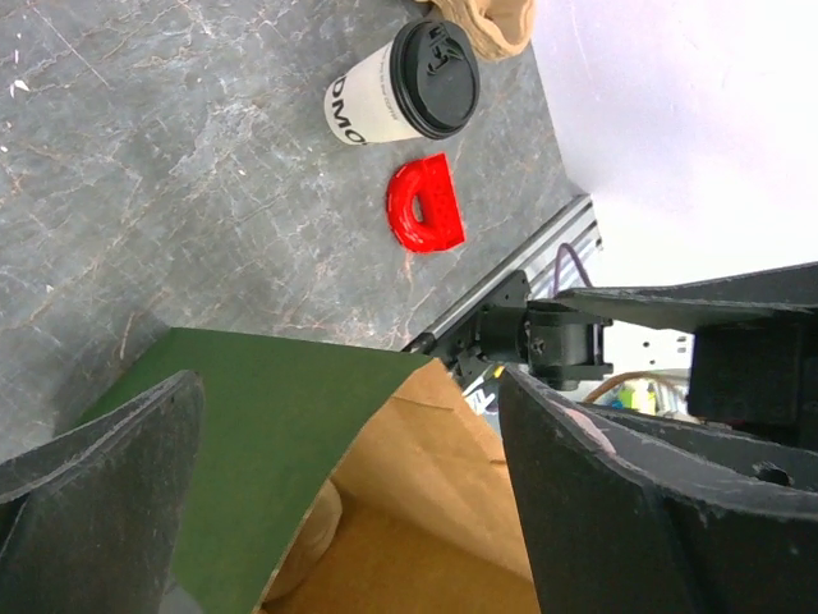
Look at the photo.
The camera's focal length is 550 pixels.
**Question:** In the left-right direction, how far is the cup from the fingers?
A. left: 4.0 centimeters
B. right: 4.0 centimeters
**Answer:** B

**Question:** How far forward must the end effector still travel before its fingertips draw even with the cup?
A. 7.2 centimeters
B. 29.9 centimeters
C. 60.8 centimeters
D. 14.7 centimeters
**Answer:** B

